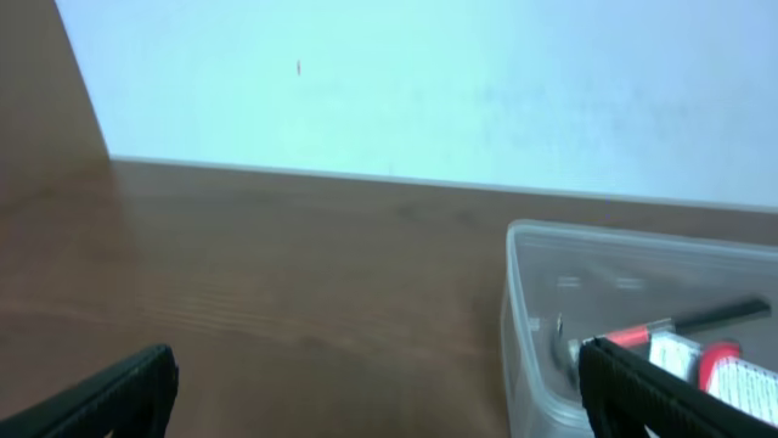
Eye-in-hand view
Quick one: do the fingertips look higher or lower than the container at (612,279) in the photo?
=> lower
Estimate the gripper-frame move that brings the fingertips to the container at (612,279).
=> right 0.203 m / down 0.135 m / forward 0.230 m
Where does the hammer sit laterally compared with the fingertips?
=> right 0.299 m
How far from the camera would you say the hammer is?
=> 0.326 m
